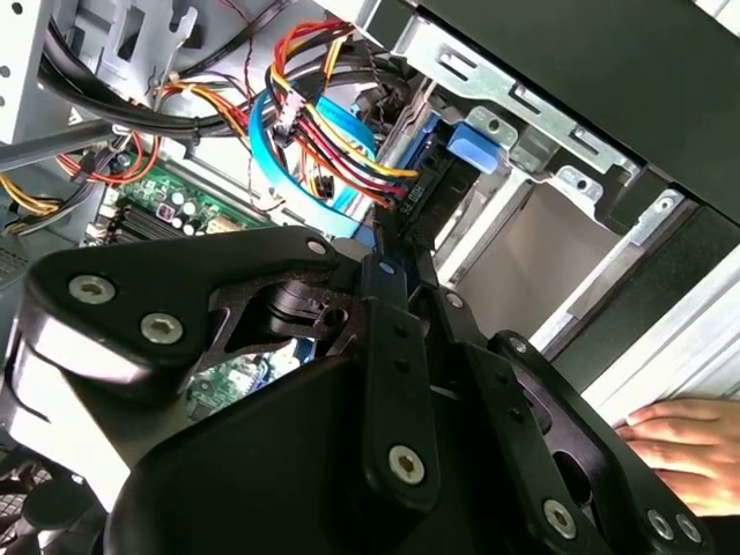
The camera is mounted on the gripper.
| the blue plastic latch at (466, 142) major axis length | 1.7 cm |
